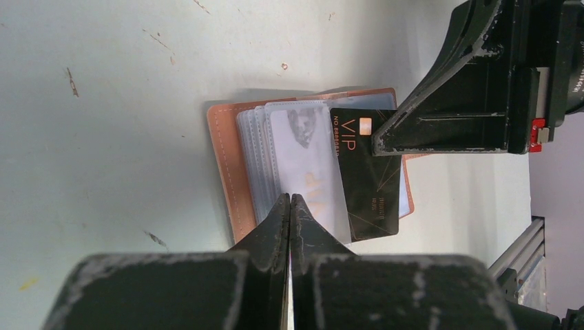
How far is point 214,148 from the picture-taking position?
0.146 metres

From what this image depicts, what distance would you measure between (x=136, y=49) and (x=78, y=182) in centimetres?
6.0

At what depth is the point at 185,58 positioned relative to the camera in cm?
13.9

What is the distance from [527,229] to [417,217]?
1.316ft

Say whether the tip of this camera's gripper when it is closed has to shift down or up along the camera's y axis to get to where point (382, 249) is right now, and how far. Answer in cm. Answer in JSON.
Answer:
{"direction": "down", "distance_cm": 5.0}

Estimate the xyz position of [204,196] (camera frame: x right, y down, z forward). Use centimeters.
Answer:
(-4.4, 1.5, 14.5)

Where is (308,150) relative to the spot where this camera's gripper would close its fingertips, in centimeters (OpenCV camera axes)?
(1.0, -2.6, 1.8)

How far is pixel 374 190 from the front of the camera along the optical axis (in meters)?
0.196

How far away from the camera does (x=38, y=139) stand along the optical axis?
0.106 meters

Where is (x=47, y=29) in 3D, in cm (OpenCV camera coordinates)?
(-9.0, -5.0, 10.8)

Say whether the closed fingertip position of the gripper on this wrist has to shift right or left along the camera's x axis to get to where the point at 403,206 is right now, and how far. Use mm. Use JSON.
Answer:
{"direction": "right", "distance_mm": 85}

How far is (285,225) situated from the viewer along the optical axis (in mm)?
103

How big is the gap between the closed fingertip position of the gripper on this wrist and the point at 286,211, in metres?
0.030

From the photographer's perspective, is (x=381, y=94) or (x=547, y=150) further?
(x=547, y=150)

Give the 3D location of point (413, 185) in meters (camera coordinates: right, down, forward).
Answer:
(0.109, 0.018, 0.268)

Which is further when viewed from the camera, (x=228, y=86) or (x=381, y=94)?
(x=381, y=94)

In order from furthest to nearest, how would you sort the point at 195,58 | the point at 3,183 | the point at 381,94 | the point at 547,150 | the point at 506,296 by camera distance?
1. the point at 547,150
2. the point at 506,296
3. the point at 381,94
4. the point at 195,58
5. the point at 3,183

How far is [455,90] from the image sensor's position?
18.8 cm

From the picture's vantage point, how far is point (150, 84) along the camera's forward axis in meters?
0.130

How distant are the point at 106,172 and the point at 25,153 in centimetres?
2.6

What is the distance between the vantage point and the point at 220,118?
148 mm

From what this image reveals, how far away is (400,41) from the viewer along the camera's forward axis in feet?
0.836

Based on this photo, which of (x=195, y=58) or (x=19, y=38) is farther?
(x=195, y=58)

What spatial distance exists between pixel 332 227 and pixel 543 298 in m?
0.626

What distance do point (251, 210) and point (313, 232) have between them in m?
0.068

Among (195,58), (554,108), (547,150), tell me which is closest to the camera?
(195,58)

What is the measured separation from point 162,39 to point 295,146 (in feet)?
0.266
